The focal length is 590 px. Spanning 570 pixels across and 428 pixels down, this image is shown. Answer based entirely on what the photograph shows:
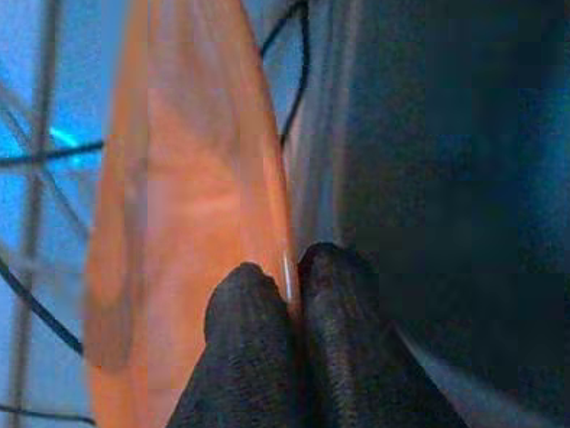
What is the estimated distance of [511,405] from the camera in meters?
0.191

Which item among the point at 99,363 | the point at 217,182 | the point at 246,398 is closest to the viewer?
the point at 246,398

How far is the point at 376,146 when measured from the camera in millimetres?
403

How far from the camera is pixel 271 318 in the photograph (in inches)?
3.03

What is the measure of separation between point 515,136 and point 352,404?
0.388m

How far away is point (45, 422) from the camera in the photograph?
443mm

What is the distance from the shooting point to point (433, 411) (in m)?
0.063

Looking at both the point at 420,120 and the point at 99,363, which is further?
the point at 420,120

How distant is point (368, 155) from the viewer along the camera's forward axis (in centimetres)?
40.1

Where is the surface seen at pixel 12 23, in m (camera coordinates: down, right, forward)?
(-0.138, -0.199, 0.420)

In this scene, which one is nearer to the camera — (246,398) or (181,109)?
(246,398)

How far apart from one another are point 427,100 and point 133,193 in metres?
0.249

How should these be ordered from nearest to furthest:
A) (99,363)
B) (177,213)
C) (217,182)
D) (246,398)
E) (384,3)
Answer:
(246,398) → (217,182) → (177,213) → (99,363) → (384,3)

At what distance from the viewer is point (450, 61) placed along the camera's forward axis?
0.412 metres

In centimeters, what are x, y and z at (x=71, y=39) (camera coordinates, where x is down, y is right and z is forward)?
(-13.3, -16.5, 44.7)

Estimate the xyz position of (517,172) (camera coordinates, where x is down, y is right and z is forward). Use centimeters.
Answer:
(-2.7, 15.6, 40.9)

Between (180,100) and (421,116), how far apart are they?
26.4 cm

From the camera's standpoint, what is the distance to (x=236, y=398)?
63 mm

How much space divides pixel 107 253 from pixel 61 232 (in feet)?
0.665

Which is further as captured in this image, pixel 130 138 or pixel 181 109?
pixel 130 138

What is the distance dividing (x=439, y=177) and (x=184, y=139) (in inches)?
10.29

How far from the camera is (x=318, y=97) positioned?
433mm

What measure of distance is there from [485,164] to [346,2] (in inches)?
5.73
